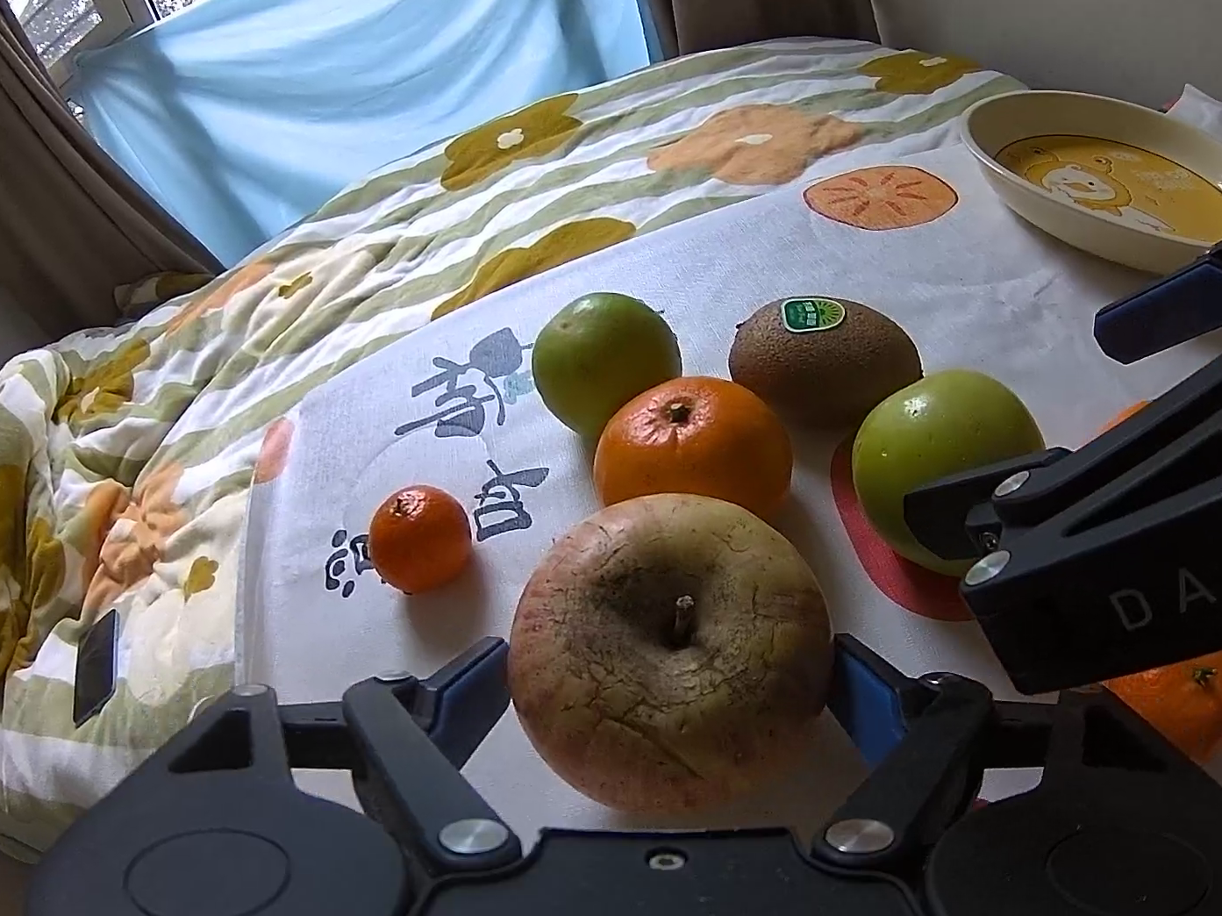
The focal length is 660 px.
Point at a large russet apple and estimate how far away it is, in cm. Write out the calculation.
Pixel: (670, 657)
Edge pixels: (515, 704), (824, 601)
Apparent size = √((824 - 515)² + (704 - 601)²) = 326 px
True size ≈ 6.3 cm
Depth = focal length × true size / apparent size = 660 × 6.3 / 326 = 12.8 cm
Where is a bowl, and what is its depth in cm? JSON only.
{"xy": [1114, 178], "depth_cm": 27.9}
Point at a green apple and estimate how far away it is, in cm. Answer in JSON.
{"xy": [948, 424], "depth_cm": 15.3}
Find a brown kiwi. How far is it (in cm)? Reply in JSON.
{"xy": [826, 372], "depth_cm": 19.9}
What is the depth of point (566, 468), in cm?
23.9
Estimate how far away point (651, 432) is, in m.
0.179
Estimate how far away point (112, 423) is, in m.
0.719
